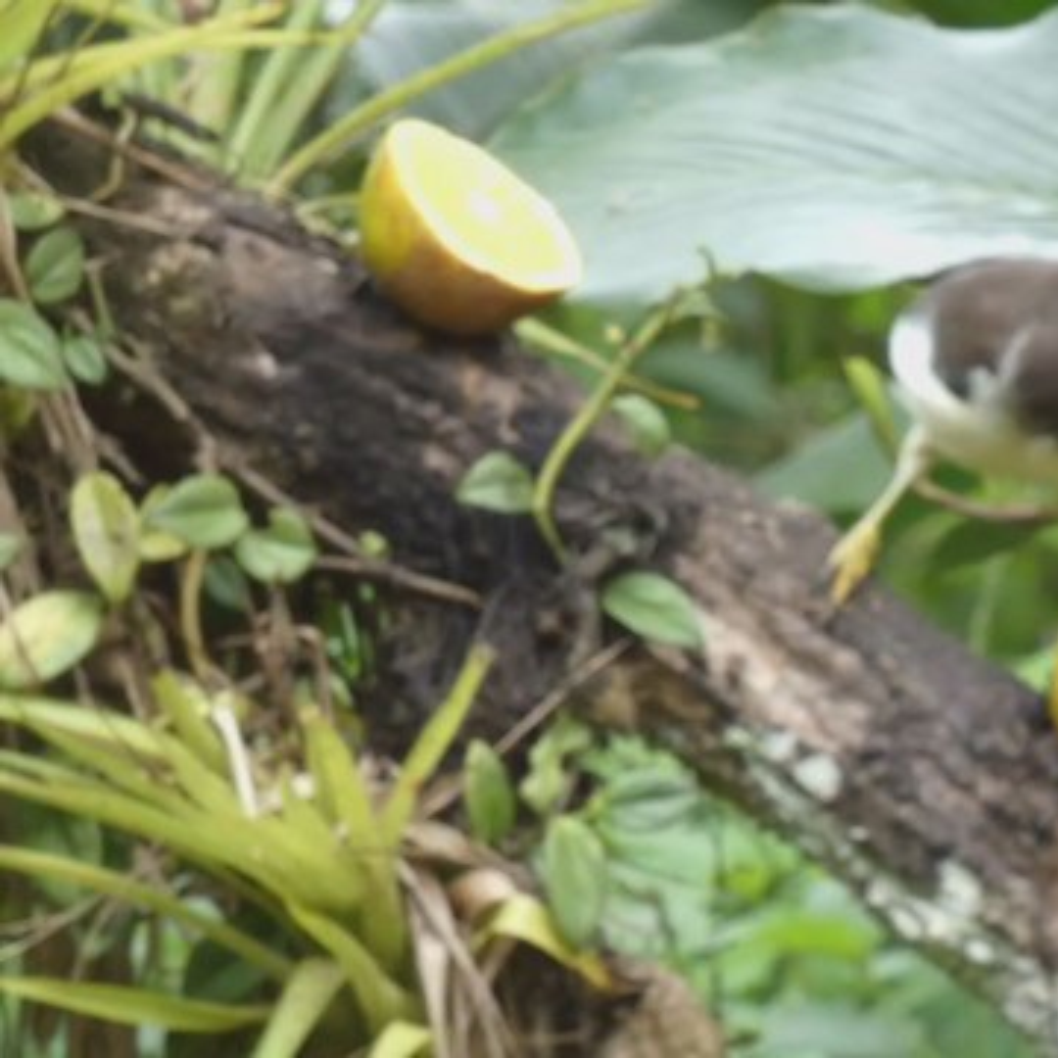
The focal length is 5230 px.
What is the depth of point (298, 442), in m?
1.627
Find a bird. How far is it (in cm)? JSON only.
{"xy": [1038, 380], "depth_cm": 165.6}
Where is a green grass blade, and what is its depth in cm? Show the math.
Location: (357, 836)
Edge pixels: (315, 709), (401, 959)
Size in pixels = sqrt((401 - 315)**2 + (959 - 709)**2) = 264 px
Physical size ~ 7.9 cm
Distance = focal length * physical size / size in pixels = 5230 * 7.9 / 264 = 156.5 cm
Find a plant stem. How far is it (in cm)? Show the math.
Location: (592, 415)
Edge pixels: (536, 527), (677, 292)
Size in pixels = sqrt((677 - 536)**2 + (527 - 292)**2) = 274 px
Physical size ~ 8.5 cm
Distance = focal length * physical size / size in pixels = 5230 * 8.5 / 274 = 162.2 cm
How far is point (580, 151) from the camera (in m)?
1.802
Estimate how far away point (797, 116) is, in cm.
183.9
